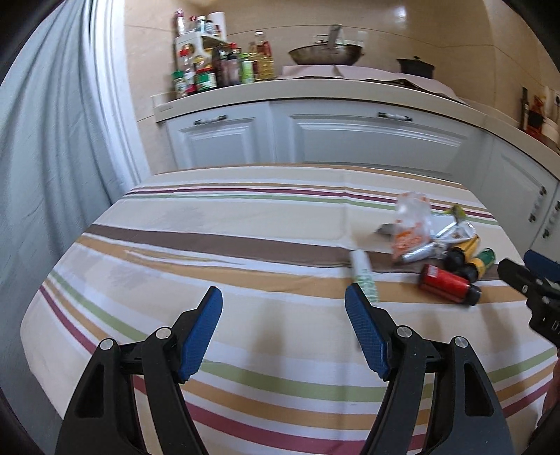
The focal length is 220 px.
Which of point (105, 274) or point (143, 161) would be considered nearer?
point (105, 274)

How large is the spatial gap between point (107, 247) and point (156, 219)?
0.097 metres

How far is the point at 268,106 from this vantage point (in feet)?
1.882

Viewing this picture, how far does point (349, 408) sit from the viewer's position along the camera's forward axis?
10.2 centimetres

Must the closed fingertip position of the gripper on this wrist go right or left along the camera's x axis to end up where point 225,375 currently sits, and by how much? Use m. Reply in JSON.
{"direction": "left", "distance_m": 0.042}

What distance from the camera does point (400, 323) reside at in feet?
0.483

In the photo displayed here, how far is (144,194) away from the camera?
1.260 feet

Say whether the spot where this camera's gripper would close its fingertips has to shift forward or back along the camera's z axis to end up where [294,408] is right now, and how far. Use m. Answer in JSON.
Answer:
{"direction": "back", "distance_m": 0.024}

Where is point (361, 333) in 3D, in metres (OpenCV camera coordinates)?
(0.036, 0.046, 0.089)

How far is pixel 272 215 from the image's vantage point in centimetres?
27.9

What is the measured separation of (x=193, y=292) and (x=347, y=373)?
0.153 meters

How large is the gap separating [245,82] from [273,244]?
80.7 centimetres

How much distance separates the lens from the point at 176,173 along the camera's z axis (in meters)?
0.450

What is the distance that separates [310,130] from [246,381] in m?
0.670

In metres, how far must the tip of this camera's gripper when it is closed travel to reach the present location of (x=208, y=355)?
0.082

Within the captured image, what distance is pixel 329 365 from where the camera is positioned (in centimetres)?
13.0

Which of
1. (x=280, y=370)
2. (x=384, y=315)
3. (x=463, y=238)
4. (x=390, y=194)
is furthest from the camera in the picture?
(x=390, y=194)

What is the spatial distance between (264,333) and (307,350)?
0.117 ft

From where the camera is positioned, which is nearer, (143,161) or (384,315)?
(384,315)

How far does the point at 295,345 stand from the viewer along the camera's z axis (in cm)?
14.5

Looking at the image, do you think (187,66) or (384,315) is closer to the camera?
(384,315)

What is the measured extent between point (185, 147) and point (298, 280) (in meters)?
0.708

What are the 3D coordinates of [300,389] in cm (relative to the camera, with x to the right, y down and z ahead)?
(1.1, 10.4, 11.8)

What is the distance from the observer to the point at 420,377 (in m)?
0.047

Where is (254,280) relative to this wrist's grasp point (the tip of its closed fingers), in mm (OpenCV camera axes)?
(-26, 8, 67)

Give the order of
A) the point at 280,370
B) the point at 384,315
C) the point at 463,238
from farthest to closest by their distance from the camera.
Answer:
the point at 463,238 → the point at 280,370 → the point at 384,315

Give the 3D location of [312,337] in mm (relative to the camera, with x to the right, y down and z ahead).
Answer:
(22, 78, 149)
